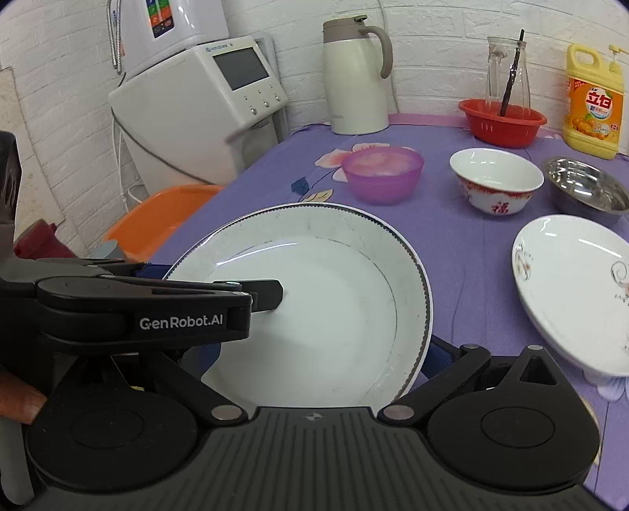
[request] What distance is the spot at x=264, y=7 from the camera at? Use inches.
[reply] The camera is 21.1 inches from the spot at x=264, y=7.
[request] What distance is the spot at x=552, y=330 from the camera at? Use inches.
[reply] The camera is 5.4 inches from the spot at x=552, y=330.
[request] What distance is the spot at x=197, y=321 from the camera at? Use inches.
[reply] The camera is 3.8 inches from the spot at x=197, y=321.
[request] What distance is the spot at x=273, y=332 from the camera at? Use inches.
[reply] The camera is 5.9 inches from the spot at x=273, y=332.
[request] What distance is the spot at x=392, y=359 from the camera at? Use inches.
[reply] The camera is 4.8 inches from the spot at x=392, y=359.
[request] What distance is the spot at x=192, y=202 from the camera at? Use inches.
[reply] The camera is 28.2 inches from the spot at x=192, y=202.
